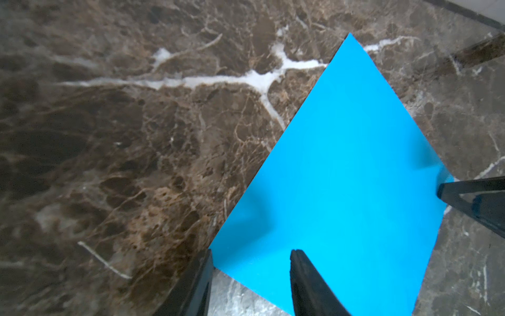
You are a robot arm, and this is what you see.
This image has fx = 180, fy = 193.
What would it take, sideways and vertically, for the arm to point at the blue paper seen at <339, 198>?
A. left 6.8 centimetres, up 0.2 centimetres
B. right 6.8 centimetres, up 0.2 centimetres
B

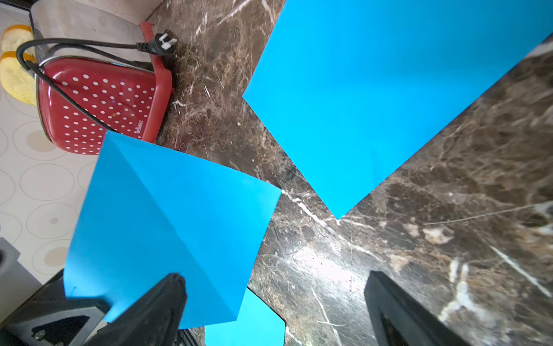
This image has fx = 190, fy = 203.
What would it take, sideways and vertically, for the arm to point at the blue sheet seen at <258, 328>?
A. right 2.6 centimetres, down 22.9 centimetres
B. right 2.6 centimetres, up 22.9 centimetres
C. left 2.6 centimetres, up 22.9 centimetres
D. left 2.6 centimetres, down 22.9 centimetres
D

